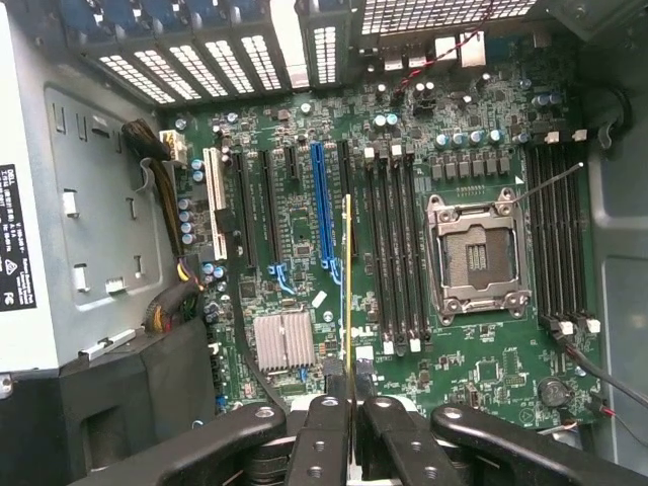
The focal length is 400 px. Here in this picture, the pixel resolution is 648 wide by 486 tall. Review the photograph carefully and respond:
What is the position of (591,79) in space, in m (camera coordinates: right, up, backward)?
(0.200, 0.125, -0.293)

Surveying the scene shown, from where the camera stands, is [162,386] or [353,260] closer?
[162,386]

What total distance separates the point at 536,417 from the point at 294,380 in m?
0.20

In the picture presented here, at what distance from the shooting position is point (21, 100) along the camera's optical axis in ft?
0.57

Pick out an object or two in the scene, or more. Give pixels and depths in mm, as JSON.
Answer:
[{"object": "processor socket", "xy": [472, 253], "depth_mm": 310}]

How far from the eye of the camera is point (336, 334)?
1.048 ft

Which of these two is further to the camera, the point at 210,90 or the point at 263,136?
the point at 263,136

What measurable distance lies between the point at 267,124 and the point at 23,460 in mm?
253

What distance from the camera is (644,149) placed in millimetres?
257

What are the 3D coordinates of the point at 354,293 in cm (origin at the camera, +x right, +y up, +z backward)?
(2.5, -3.6, -31.8)

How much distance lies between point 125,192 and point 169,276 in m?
0.08

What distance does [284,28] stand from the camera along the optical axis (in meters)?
0.21

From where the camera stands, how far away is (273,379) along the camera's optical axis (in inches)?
12.61

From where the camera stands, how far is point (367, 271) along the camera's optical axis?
31.6 cm

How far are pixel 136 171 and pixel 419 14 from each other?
8.43 inches

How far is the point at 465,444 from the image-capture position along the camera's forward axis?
3.71 inches

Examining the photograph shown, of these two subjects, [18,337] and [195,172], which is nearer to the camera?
[18,337]

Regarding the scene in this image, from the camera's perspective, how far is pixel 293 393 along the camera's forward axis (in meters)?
0.32
